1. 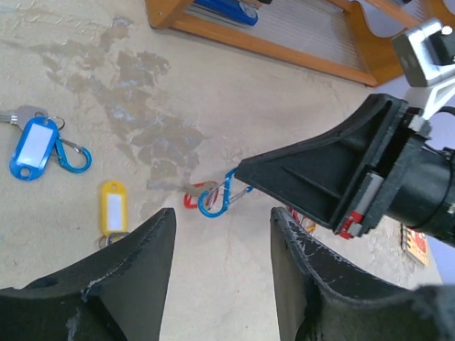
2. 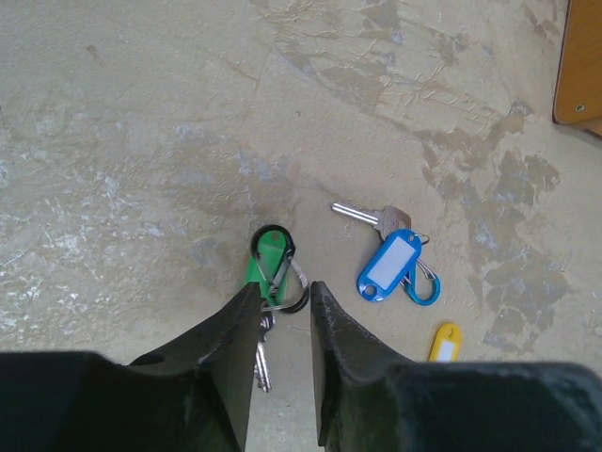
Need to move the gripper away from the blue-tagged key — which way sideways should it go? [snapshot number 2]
Left
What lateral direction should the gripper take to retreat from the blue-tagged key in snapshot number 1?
Right
